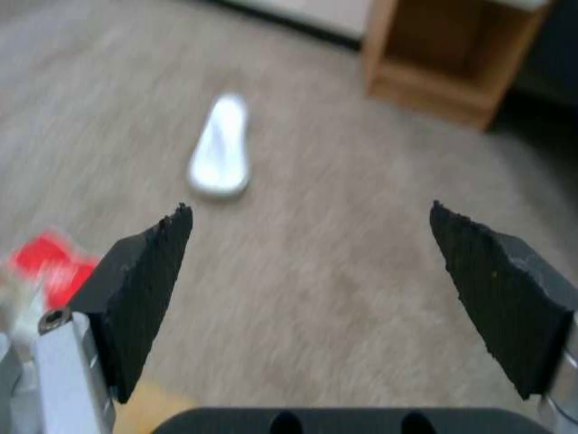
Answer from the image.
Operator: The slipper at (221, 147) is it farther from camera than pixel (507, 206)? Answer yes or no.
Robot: no
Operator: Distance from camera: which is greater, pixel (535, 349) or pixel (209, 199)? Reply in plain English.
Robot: From the camera's viewpoint, the farther of pixel (535, 349) and pixel (209, 199) is pixel (209, 199).
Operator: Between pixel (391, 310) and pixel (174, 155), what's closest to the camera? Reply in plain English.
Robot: Of pixel (391, 310) and pixel (174, 155), the shallower in depth is pixel (391, 310).
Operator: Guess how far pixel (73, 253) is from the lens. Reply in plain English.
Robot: Measured from the camera, pixel (73, 253) is 38.9 cm away.
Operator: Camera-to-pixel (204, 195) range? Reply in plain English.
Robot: The depth of pixel (204, 195) is 53.1 cm.
